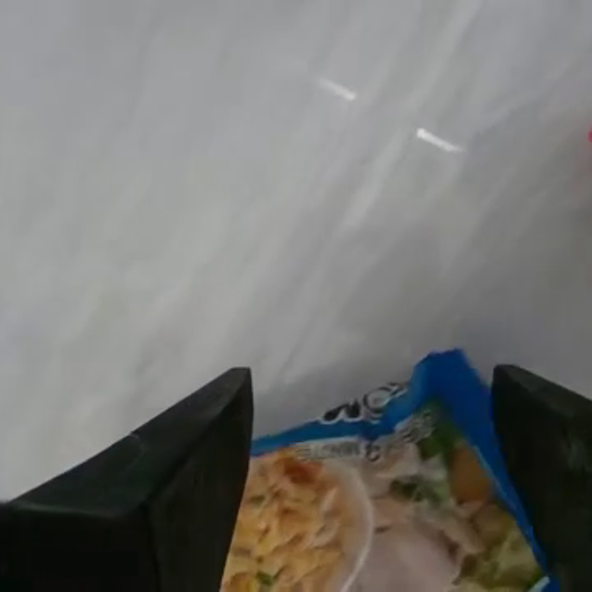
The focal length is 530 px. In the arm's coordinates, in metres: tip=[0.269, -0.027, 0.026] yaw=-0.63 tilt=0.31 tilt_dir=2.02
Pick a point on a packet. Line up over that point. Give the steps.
Packet: pixel (436, 387)
Going straight down, the gripper lands at: (400, 345)
Offset right in the image ≈ 0.012 m
Offset up in the image ≈ -0.003 m
Image right, in the arm's axes = (cos(yaw), sin(yaw)) = (cos(-0.63), sin(-0.63)) = (0.808, -0.589)
Image up, in the arm's axes = (-sin(yaw), cos(yaw)) = (0.589, 0.808)
Move = offset right * image right + offset up * image up = 0.012 * (0.808, -0.589) + (-0.003) * (0.589, 0.808) = (0.008, -0.009) m
Target = tip + move = (0.269, -0.027) + (0.008, -0.009) = (0.277, -0.036) m
Distance to move = sqrt(0.008^2 + (-0.009)^2) = 0.012 m
Already lined up (within 0.02 m)? 0.012 < 0.02, so yes
